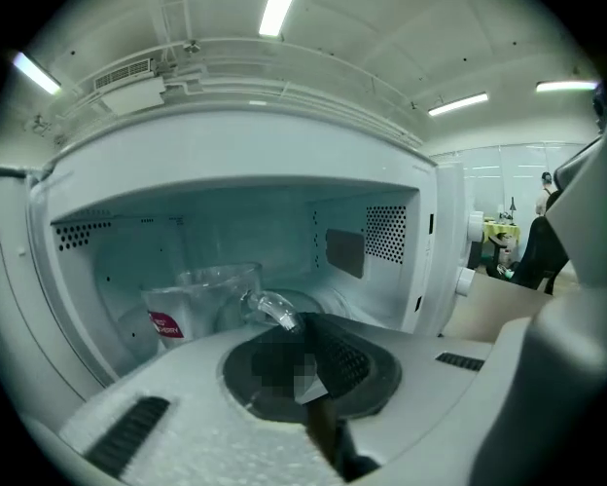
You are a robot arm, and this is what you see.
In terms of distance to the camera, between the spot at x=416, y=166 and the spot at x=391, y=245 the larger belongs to the spot at x=391, y=245.
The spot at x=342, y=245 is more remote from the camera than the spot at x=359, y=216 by 45 millimetres.
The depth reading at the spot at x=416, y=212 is 123 millimetres.
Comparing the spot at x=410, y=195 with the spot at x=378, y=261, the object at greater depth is the spot at x=378, y=261.
